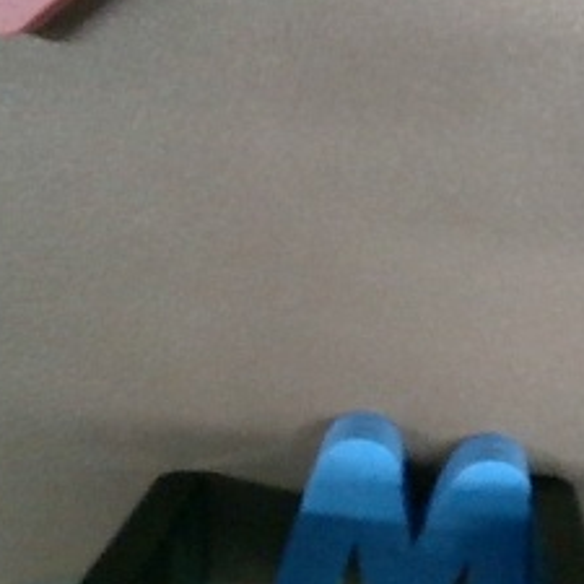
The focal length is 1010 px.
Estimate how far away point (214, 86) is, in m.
0.138
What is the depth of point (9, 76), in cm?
13.8
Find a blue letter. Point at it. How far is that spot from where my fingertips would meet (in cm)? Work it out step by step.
Where the fingertips would meet: at (362, 563), depth ≈ 16.4 cm
Blue letter: at (478, 523), depth ≈ 14.3 cm
Forward = object depth − fingertip depth = 14.3 − 16.4 = -2.1 cm
Right of the fingertips ≈ 1.8 cm
Down from the fingertips ≈ -1.4 cm
Total distance = √(forward² + right² + down²) = √((-2.1)² + 1.8² + (-1.4)²) = 3.1 cm
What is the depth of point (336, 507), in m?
0.143
